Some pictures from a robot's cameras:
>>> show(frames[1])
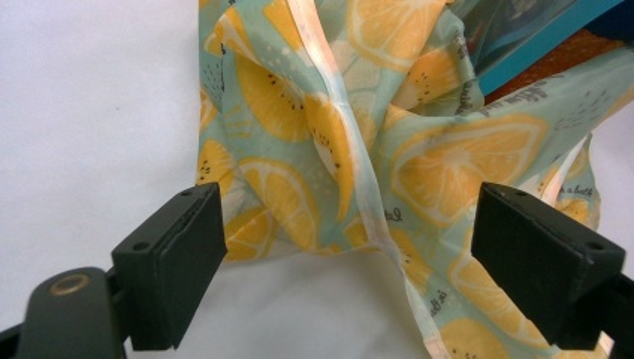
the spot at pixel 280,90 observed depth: 0.097 metres
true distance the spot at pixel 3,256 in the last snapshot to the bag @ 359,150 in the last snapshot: 0.129 metres
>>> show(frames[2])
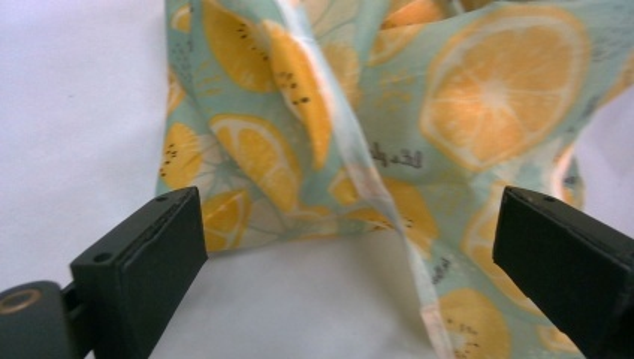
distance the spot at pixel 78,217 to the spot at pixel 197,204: 0.060 metres
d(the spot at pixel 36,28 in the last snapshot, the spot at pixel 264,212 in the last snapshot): 0.118 metres
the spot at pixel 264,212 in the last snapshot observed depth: 0.122 metres
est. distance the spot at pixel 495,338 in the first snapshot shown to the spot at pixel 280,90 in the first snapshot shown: 0.130 metres
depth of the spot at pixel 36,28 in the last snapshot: 0.130 metres
